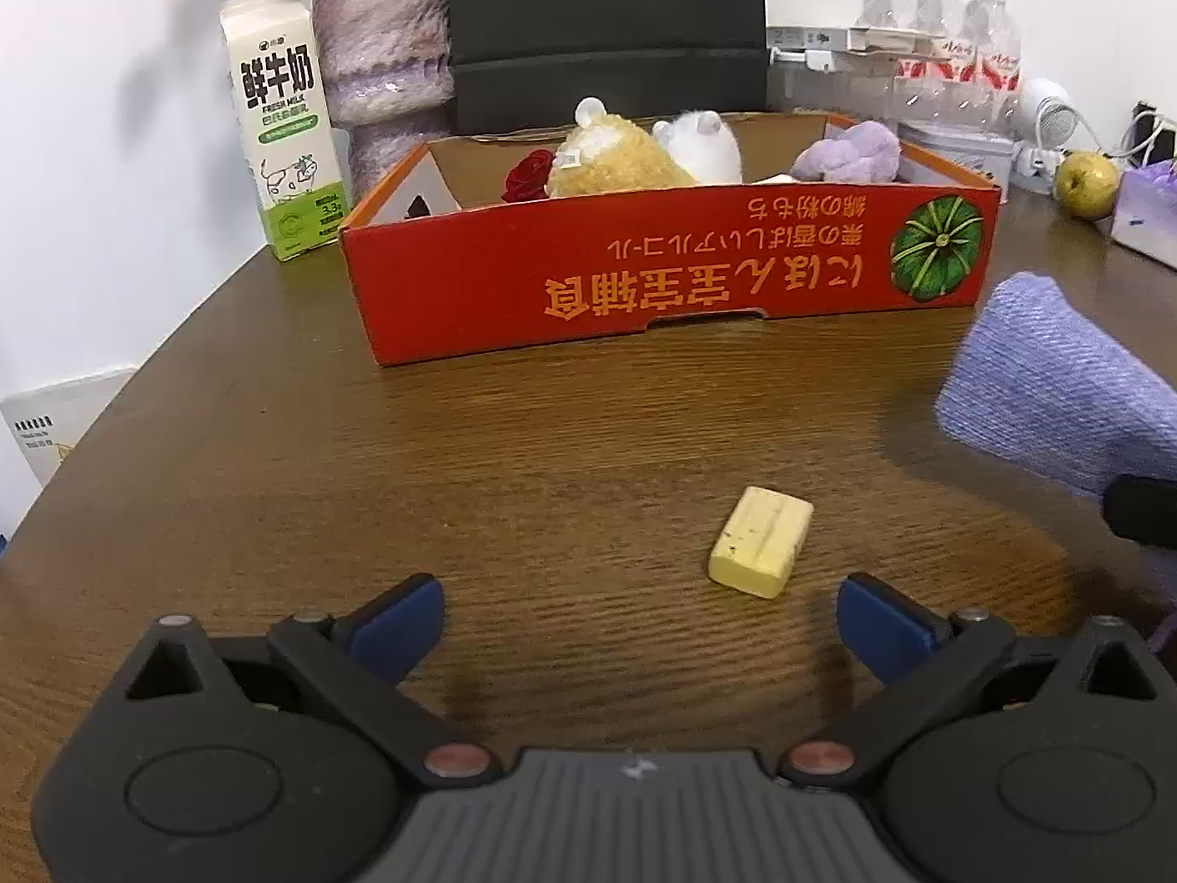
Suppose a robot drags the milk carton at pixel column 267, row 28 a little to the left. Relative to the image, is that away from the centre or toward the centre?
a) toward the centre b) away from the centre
b)
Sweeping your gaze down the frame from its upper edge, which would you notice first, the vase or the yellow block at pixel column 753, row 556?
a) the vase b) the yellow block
a)
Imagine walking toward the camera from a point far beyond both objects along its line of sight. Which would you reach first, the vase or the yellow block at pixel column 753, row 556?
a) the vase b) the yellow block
a)
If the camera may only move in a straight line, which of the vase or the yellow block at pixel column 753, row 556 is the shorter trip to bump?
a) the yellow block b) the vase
a)
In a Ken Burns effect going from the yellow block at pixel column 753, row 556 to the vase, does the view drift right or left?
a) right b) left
b)
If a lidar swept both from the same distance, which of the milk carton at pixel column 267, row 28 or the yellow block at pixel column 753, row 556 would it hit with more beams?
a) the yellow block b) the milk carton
b)
